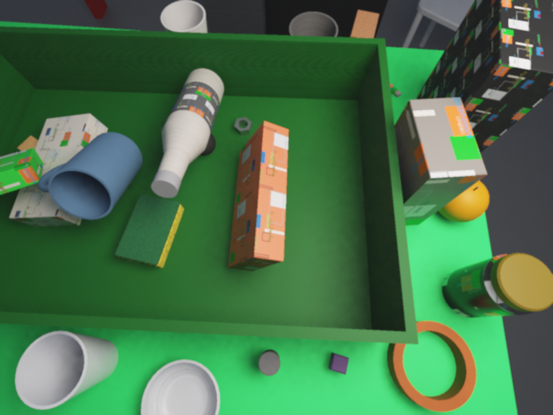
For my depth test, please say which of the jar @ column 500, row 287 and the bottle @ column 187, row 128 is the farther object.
the bottle
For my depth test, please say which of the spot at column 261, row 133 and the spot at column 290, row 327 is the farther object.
the spot at column 261, row 133
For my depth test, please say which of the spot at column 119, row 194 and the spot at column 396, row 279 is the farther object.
the spot at column 119, row 194
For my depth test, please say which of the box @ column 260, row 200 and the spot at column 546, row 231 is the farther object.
the spot at column 546, row 231
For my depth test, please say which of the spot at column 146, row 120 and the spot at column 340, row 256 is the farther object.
the spot at column 146, row 120
